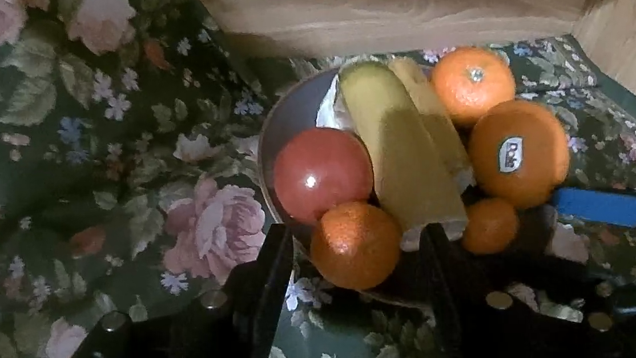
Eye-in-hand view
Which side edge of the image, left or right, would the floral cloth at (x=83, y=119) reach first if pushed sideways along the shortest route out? Left.
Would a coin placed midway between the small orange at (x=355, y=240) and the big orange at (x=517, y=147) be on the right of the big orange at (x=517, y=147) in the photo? No.
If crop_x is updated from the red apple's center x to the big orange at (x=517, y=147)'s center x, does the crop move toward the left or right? Right.
